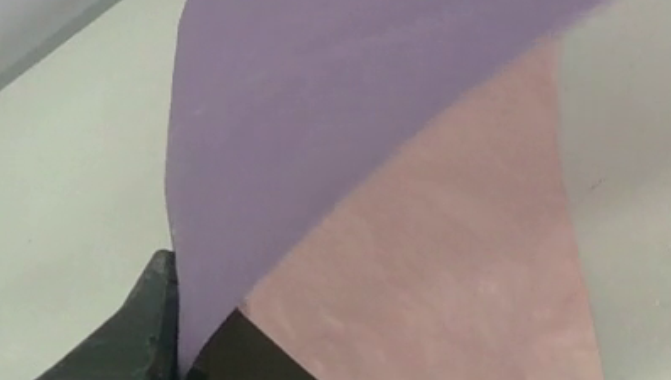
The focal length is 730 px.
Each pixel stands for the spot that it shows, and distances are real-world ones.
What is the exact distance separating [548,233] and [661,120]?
0.096 metres

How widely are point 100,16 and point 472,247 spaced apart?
1.421ft

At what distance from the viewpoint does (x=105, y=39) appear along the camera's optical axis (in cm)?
68.8

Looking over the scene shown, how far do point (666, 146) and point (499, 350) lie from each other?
0.162 meters

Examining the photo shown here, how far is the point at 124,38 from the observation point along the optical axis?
677 millimetres

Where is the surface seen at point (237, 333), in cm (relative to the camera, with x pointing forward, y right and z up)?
(9.9, -1.4, -2.0)

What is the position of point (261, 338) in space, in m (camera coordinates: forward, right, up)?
(0.098, -0.010, -0.020)

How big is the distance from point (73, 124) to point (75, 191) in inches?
2.76

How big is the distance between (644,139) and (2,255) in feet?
1.853

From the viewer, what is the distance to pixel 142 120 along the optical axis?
2.125ft

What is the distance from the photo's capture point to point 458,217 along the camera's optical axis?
0.510 m

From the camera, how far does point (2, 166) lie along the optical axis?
27.94 inches

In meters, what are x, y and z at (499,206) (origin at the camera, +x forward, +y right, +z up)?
(0.508, 0.104, -0.011)

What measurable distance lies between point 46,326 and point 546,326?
431 millimetres

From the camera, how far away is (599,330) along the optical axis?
485mm

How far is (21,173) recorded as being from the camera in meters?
0.695

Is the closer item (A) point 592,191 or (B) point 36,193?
(A) point 592,191

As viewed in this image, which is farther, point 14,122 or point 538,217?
point 14,122

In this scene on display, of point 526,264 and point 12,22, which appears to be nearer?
point 526,264

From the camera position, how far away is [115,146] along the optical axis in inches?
25.79

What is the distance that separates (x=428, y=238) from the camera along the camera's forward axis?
0.511 meters
